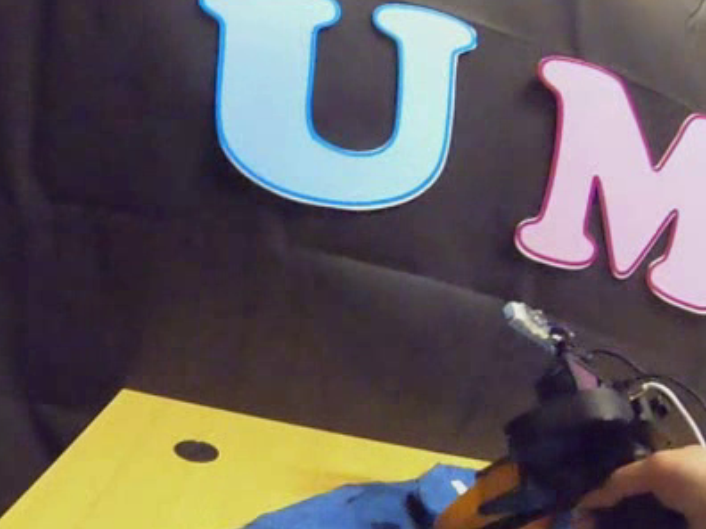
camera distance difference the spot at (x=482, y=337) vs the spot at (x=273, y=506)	19.1 cm
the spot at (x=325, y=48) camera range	61.9 cm
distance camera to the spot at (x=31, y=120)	59.9 cm
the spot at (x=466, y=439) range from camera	77.4 cm
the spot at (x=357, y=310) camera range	71.3 cm
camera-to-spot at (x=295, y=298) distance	70.1 cm
